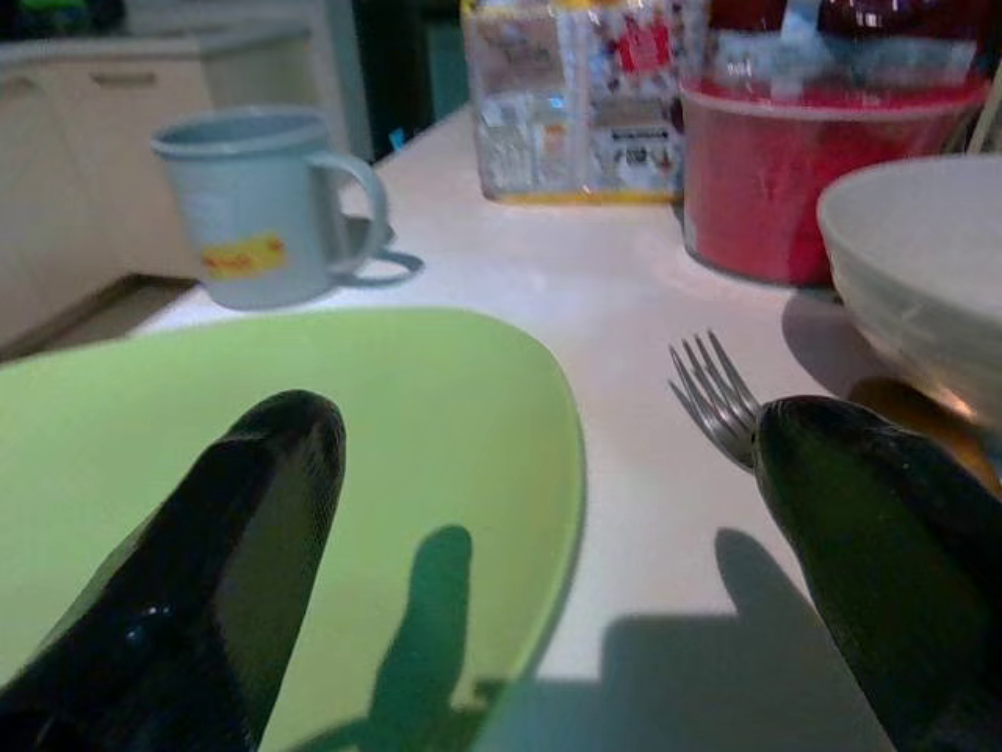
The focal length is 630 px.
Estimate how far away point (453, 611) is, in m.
0.153
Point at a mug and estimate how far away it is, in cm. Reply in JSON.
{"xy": [248, 168], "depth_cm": 26.5}
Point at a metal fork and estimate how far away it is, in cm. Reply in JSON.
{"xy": [717, 400], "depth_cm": 21.7}
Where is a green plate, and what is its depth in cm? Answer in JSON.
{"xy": [423, 622], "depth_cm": 15.1}
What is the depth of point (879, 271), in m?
0.168
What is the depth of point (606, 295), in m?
0.298
